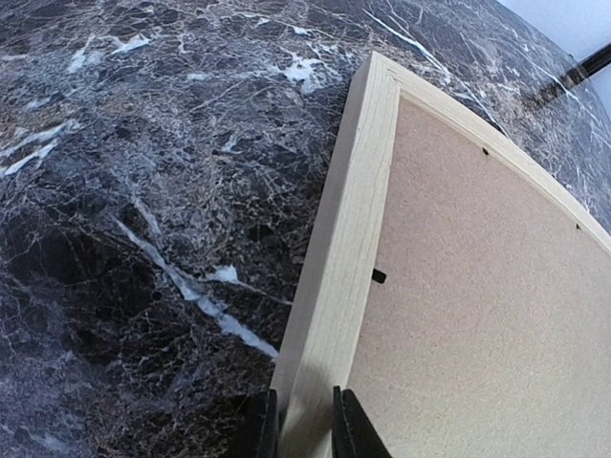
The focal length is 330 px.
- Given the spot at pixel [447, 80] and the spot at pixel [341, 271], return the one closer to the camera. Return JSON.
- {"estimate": "spot at pixel [341, 271]"}
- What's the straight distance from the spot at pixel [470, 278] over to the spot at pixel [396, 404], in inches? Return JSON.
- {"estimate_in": 3.1}
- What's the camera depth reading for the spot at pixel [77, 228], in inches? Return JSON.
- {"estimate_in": 4.1}
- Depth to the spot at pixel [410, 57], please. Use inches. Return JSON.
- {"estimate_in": 7.9}
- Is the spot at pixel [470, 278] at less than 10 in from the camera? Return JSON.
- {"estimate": true}
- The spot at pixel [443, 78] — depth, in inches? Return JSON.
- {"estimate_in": 8.1}
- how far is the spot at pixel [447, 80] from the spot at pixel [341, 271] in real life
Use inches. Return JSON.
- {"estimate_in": 7.0}
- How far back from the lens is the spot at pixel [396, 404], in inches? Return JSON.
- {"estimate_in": 4.9}
